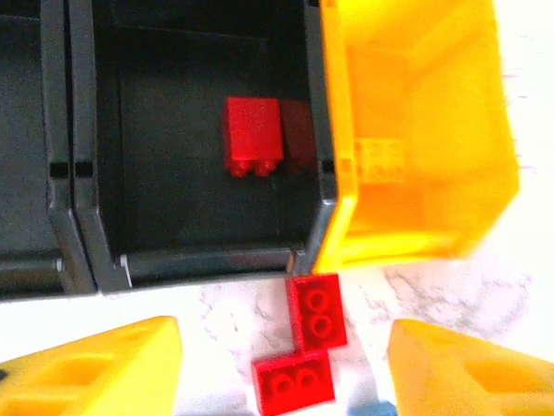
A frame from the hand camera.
Someone wants to drag the yellow container at pixel [423, 215] to the red lego at pixel [255, 136]. Do they drag it right or left in the picture?
left
Within the camera frame, is the yellow container at pixel [423, 215] situated up or down from the empty black container at pixel [21, 141]?
down
Would you say the empty black container at pixel [21, 141] is to the right of my fingertips?
nope
